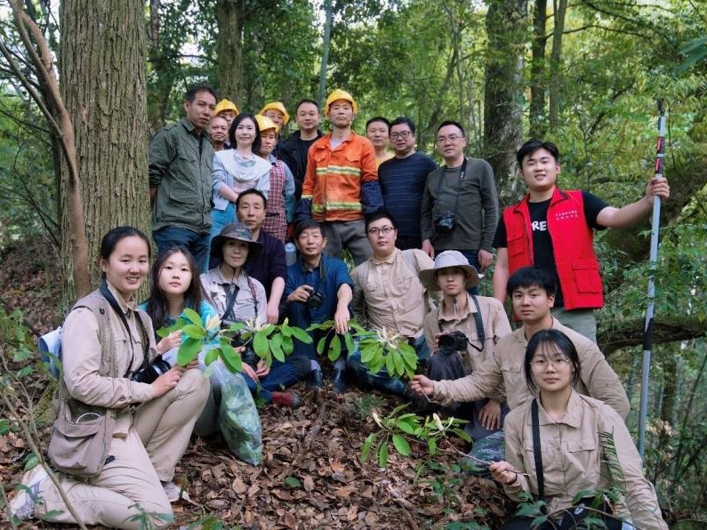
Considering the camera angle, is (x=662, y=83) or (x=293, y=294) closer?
(x=293, y=294)

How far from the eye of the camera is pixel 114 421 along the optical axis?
3.12 m

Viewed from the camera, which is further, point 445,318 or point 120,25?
point 445,318

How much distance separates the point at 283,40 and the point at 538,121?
4.48 meters

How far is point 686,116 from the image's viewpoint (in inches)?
288

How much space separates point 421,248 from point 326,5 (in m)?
5.99

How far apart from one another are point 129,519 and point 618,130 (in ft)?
24.5

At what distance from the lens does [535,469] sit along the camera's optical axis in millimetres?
3569

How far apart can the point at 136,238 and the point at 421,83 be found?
359 inches

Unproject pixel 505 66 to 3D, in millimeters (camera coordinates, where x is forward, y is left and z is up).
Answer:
(8580, -2169, 2835)

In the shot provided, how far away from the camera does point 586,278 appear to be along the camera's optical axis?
4443mm

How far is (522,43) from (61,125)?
23.0 feet

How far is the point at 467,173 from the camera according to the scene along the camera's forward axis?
5.65 m

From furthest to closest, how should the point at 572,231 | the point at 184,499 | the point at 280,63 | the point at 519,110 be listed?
the point at 280,63
the point at 519,110
the point at 572,231
the point at 184,499

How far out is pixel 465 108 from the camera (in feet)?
35.5

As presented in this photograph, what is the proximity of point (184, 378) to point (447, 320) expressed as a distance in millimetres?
2289

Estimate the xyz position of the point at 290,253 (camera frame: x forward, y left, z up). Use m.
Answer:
(5.65, 0.59, 0.10)

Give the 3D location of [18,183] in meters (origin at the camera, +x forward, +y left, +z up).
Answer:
(7.30, 4.07, 0.99)

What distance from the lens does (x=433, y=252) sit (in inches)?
227

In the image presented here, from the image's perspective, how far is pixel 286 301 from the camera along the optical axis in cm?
514

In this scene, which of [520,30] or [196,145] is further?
[520,30]

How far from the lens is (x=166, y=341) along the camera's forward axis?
3.39m

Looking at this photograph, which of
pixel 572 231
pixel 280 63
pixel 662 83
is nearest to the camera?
pixel 572 231
